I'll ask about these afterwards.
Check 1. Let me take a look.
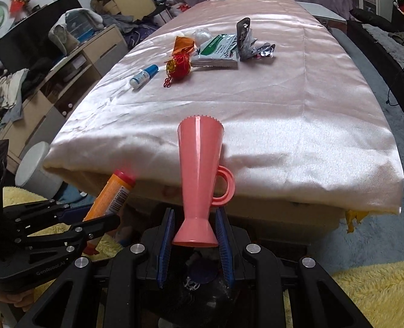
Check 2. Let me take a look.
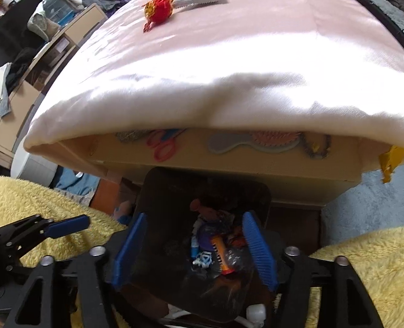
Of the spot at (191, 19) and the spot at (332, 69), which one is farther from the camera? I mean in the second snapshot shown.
The spot at (191, 19) lies farther out.
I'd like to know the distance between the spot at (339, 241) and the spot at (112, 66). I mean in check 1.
My estimate is 1.941 metres.
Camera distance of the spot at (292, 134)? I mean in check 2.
It's 0.219 metres away.
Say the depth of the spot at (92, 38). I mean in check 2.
About 0.291 metres from the camera.
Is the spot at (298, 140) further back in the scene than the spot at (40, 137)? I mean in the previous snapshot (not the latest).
no
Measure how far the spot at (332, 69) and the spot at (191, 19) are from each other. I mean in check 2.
roughly 0.148 metres
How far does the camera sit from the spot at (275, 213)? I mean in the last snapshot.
0.401 metres from the camera.
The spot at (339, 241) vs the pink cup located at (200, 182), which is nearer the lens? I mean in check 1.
The pink cup located at (200, 182) is nearer.
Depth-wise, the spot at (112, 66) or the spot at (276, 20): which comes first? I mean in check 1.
The spot at (276, 20) is closer.
